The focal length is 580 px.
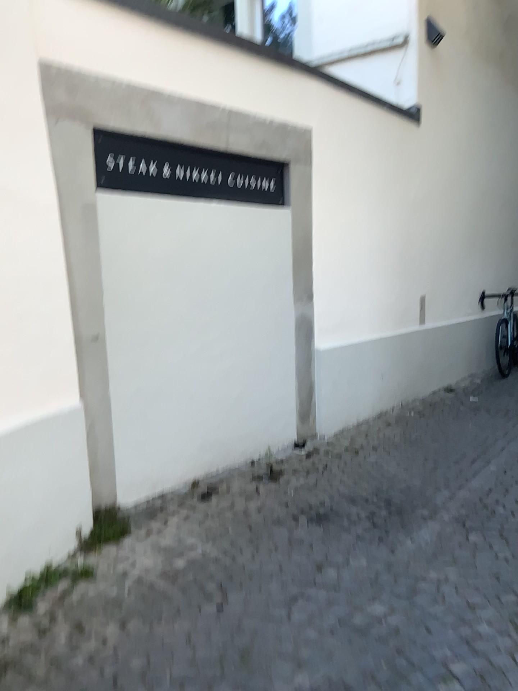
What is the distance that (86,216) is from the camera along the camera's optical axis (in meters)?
2.69

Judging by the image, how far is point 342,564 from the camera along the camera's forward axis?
2357mm

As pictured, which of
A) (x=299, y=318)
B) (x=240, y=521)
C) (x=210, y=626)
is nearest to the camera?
(x=210, y=626)

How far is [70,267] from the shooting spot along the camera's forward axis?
101 inches

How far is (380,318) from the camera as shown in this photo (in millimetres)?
4812

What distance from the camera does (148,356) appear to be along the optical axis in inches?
119

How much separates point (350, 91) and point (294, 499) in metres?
3.02

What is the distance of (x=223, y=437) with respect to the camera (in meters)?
3.48

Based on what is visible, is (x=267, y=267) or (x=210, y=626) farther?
(x=267, y=267)

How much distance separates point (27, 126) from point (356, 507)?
90.7 inches

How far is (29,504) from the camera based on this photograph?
2244 mm

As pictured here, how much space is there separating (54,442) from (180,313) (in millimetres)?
1049

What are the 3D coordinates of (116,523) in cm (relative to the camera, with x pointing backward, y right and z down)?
(-266, -65, 86)

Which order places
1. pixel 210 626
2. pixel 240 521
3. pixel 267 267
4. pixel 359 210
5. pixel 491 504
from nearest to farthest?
1. pixel 210 626
2. pixel 240 521
3. pixel 491 504
4. pixel 267 267
5. pixel 359 210

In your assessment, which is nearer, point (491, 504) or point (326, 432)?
point (491, 504)

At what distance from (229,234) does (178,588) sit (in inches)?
78.5

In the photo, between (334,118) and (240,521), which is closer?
(240,521)

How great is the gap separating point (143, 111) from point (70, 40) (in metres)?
0.46

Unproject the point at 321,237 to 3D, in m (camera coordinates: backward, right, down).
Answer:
(-4.03, 0.44, -0.70)

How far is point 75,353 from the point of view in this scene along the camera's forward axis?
2.59 meters

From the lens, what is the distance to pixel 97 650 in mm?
1837

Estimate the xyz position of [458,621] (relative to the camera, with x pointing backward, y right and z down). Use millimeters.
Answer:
(-1957, 682, 960)

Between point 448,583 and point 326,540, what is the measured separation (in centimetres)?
56
